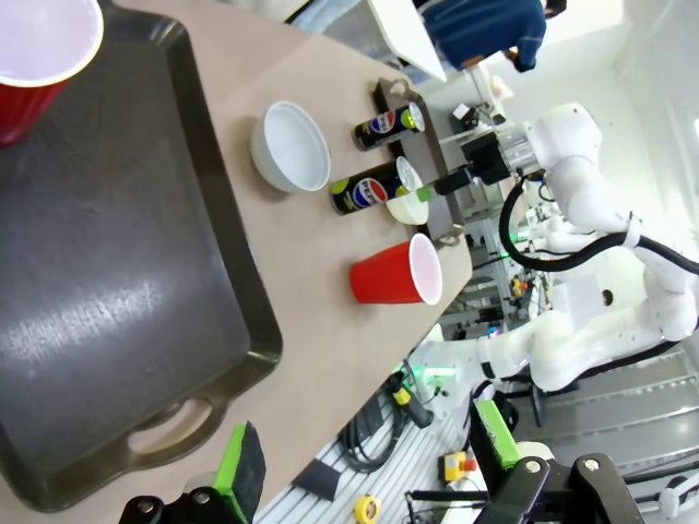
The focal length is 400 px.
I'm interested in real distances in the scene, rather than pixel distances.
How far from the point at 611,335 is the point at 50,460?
95.9cm

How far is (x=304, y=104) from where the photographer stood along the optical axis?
1.827 ft

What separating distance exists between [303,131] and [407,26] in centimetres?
105.5

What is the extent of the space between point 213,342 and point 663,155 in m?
4.532

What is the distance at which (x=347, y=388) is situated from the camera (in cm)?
50.4

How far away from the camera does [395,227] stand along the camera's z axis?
0.729 metres

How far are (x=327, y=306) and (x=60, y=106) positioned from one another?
379 millimetres

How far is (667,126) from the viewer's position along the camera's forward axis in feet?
9.504

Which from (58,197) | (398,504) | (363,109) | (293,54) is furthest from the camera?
(398,504)

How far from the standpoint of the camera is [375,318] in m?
0.599

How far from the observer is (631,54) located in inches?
116.01

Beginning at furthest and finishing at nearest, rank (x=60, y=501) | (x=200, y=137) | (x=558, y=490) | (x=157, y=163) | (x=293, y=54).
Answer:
(x=293, y=54) → (x=200, y=137) → (x=157, y=163) → (x=60, y=501) → (x=558, y=490)

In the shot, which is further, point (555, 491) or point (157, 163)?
point (157, 163)

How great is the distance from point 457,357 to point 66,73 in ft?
3.241

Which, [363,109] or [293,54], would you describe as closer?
[293,54]

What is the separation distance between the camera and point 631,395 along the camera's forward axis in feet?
9.251

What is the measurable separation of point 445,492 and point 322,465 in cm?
25.4

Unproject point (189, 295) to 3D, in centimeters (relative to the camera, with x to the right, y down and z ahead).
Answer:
(-14.2, 2.4, 33.3)

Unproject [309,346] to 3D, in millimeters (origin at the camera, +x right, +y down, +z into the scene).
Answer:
(-47, 92, 459)

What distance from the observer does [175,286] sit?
0.322 meters

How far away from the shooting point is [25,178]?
0.710ft

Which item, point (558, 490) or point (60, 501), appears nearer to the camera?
point (558, 490)

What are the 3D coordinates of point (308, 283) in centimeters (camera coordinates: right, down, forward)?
(-5.0, 1.9, 48.1)
